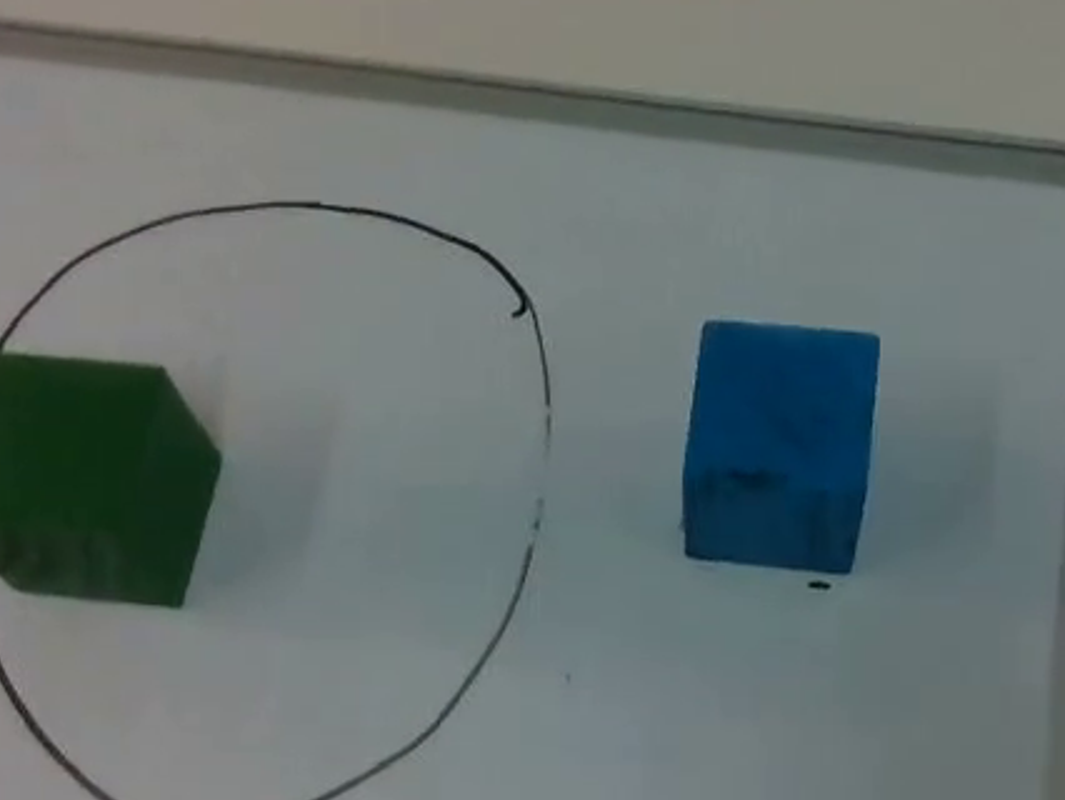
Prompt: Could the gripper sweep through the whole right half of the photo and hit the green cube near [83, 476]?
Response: no

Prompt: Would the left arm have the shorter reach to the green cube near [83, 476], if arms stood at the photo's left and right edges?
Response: yes

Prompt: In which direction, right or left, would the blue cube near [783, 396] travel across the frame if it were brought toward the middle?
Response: left

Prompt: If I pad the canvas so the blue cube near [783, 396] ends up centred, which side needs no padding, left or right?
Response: left

